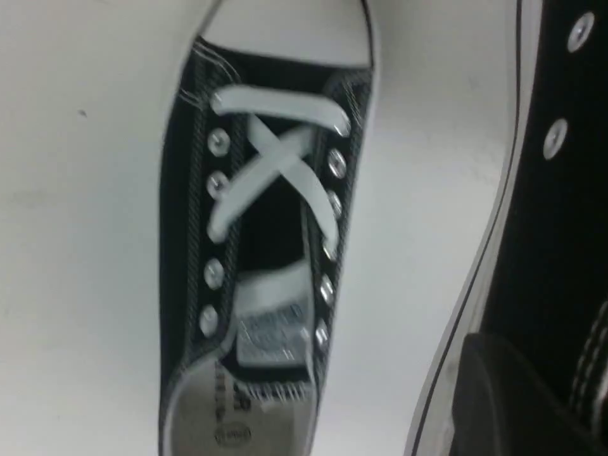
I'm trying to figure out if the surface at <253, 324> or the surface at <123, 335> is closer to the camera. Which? surface at <253, 324>
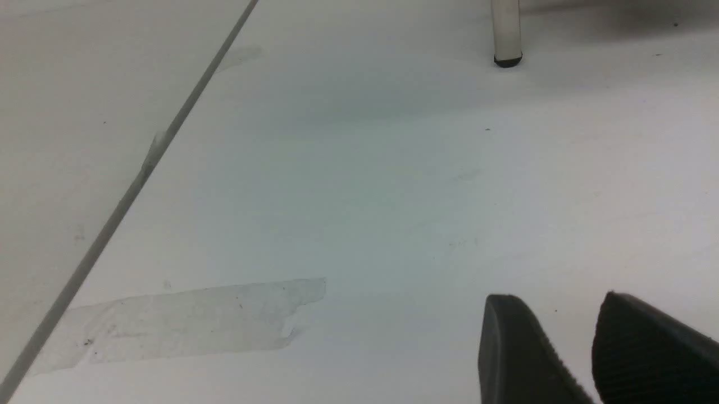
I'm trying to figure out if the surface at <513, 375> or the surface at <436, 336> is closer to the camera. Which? surface at <513, 375>
